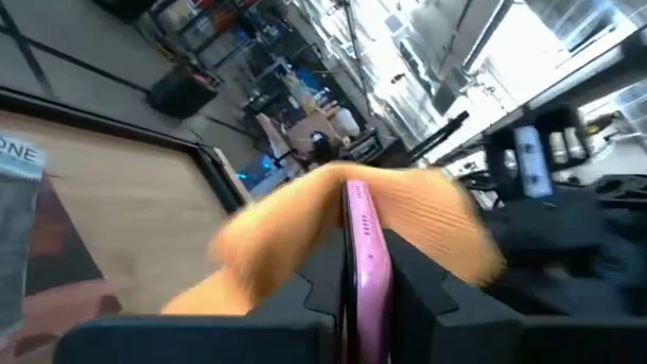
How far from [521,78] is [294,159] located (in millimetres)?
2572

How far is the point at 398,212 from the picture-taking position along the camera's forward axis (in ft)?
0.471

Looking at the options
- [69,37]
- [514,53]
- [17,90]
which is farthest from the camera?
[514,53]

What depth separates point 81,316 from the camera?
29.2cm

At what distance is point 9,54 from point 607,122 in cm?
423.3

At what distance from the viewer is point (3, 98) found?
36.0 cm

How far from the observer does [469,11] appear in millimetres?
3574

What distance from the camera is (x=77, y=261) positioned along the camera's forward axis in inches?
12.71

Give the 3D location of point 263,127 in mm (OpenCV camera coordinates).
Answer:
(-390, -351, 2240)

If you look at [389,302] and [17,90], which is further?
[17,90]

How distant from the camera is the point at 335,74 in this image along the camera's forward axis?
469.9 cm

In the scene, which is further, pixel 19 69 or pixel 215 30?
pixel 215 30

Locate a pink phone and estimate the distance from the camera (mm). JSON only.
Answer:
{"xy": [362, 269], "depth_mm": 80}

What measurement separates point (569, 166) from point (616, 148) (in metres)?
3.721

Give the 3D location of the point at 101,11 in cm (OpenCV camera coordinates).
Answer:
(-187.2, -143.9, 287.7)

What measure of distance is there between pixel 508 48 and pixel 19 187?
3861mm

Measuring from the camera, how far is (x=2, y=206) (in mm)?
285

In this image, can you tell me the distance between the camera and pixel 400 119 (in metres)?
4.771
